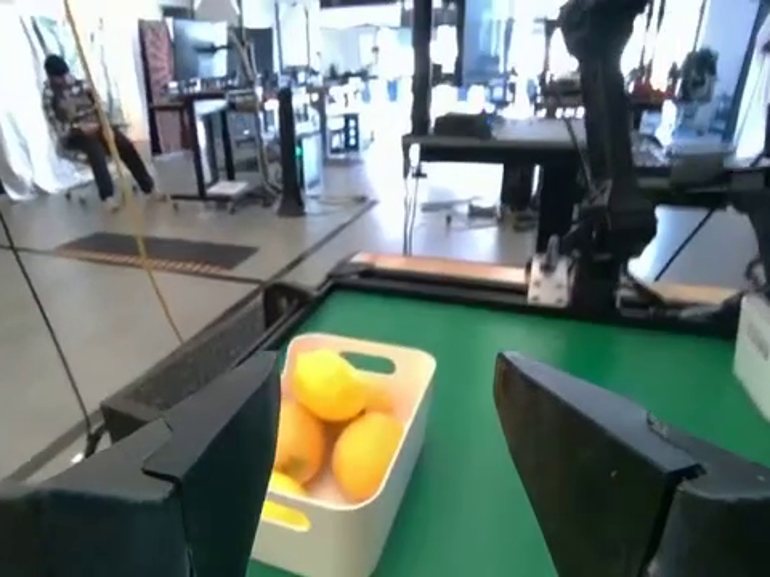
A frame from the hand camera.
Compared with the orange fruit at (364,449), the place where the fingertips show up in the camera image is higher.
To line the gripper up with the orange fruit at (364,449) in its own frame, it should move 1 centimeter right and 19 centimeters down.
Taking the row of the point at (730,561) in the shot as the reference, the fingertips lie above it.
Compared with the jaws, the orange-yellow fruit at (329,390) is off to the left.
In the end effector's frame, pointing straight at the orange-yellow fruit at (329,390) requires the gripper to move down.
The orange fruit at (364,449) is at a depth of 39 centimeters.
